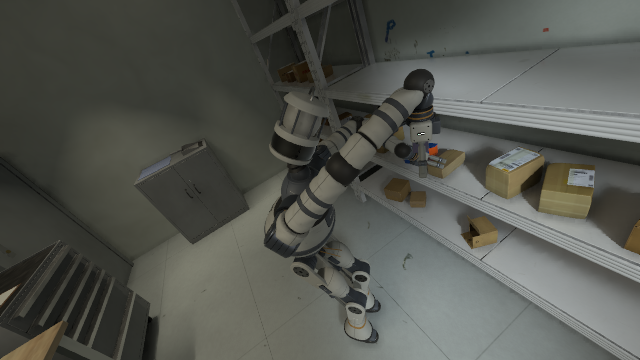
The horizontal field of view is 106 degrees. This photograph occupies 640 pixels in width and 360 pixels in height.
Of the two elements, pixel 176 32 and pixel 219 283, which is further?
pixel 176 32

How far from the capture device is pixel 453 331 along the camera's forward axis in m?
1.262

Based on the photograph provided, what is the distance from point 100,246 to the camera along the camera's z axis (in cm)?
257.2

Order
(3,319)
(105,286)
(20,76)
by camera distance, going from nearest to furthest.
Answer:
(3,319)
(105,286)
(20,76)

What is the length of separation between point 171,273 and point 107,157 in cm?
137.1

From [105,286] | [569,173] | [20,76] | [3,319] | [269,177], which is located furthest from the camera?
[269,177]

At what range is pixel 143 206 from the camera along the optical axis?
280.4 centimetres

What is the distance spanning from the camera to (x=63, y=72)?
2.142 meters

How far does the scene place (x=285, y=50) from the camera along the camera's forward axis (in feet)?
9.557

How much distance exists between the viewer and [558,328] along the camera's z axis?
1.128 m

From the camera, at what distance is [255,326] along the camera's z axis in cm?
168.5

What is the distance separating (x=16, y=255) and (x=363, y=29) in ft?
9.826

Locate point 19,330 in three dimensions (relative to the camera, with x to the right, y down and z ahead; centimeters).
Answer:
(-141.2, 70.7, 113.2)

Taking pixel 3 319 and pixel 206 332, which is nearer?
pixel 3 319

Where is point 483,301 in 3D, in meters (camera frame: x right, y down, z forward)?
(0.896, 0.666, 1.320)

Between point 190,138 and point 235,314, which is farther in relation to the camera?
point 190,138

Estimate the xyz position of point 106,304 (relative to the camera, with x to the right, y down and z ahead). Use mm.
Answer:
(-1465, 854, 1653)

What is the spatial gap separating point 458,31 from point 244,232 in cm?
244.2

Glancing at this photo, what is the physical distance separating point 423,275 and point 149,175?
101.08 inches

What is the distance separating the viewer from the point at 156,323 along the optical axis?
2029mm

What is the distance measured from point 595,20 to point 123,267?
3972mm

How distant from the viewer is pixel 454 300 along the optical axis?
4.508 ft

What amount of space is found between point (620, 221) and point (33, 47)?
3796 millimetres
